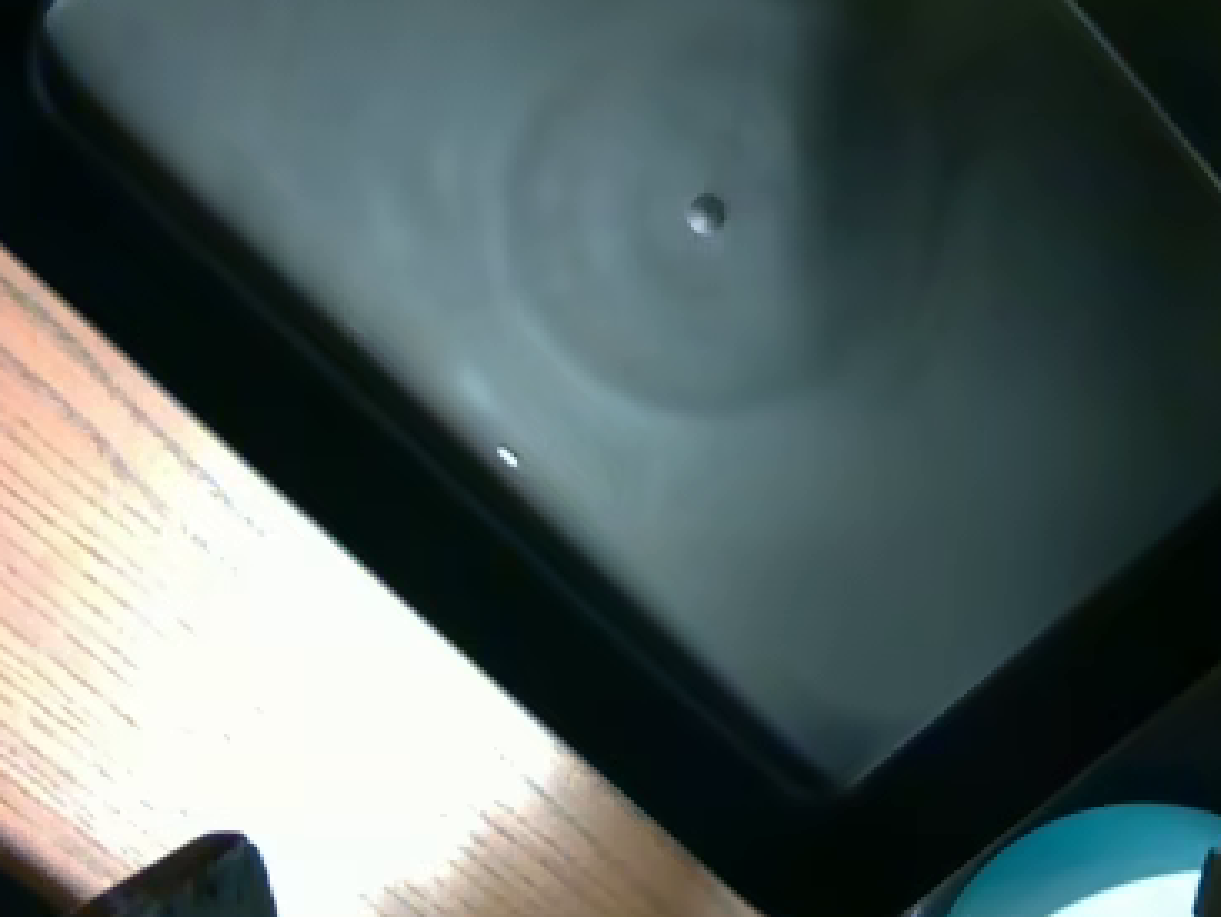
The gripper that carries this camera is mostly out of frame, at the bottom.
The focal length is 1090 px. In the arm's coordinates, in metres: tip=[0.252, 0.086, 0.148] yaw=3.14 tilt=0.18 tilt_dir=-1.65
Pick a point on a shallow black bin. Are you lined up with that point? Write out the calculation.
Shallow black bin: pixel (792, 278)
Where the gripper would land: (726, 462)
Offset right in the picture ≈ 0.014 m
Offset up in the picture ≈ 0.042 m
Picture right, in the arm's axes = (cos(yaw), sin(yaw)) = (cos(3.14), sin(3.14)) = (-1.000, 0.002)
Picture up, in the arm's axes = (-sin(yaw), cos(yaw)) = (-0.002, -1.000)
Move = offset right × picture right + offset up × picture up = 0.014 × (-1.000, 0.002) + 0.042 × (-0.002, -1.000) = (-0.014, -0.042) m
New position = tip + move = (0.252, 0.086) + (-0.014, -0.042) = (0.238, 0.044) m
Length of the move = √((-0.014)² + (-0.042)²) = 0.044 m
Lined up (within 0.02 m)? 0.044 ≥ 0.02, so no
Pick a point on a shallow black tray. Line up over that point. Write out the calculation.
Shallow black tray: pixel (832, 828)
Where the gripper would land: (726, 462)
Offset right in the picture ≈ 0.026 m
Offset up in the picture ≈ -0.090 m
Picture right, in the arm's axes = (cos(yaw), sin(yaw)) = (cos(3.14), sin(3.14)) = (-1.000, 0.002)
Picture up, in the arm's axes = (-sin(yaw), cos(yaw)) = (-0.002, -1.000)
Move = offset right × picture right + offset up × picture up = 0.026 × (-1.000, 0.002) + (-0.090) × (-0.002, -1.000) = (-0.026, 0.090) m
New position = tip + move = (0.252, 0.086) + (-0.026, 0.090) = (0.226, 0.176) m
Length of the move = √((-0.026)² + 0.090²) = 0.094 m
Lined up already (within 0.02 m)? 0.094 ≥ 0.02, so no
